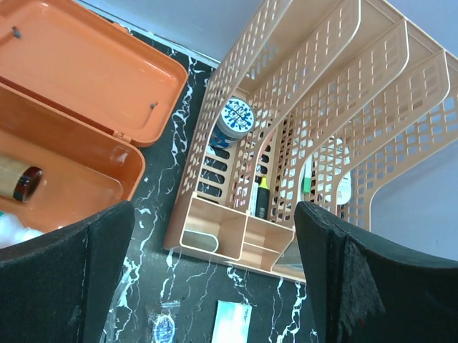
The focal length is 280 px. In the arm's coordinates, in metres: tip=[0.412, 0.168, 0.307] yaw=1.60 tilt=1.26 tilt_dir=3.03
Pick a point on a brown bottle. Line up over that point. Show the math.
Brown bottle: pixel (19, 178)
Spot straight below the gripper: (138, 251)
Error right in the image ≈ -0.145 m
Error up in the image ≈ 0.071 m
Image right, in the arm's axes = (cos(yaw), sin(yaw)) = (cos(1.60), sin(1.60)) = (-0.029, 1.000)
Image up, in the arm's axes = (-sin(yaw), cos(yaw)) = (-1.000, -0.029)
Move = error right × image right + error up × image up = -0.145 × (-0.029, 1.000) + 0.071 × (-1.000, -0.029) = (-0.067, -0.147) m
Target = tip + move = (0.412, 0.168) + (-0.067, -0.147) = (0.345, 0.021) m
Distance to move = √((-0.067)² + (-0.147)²) = 0.162 m
Lined up to begin with (within 0.02 m)? 0.162 ≥ 0.02, so no
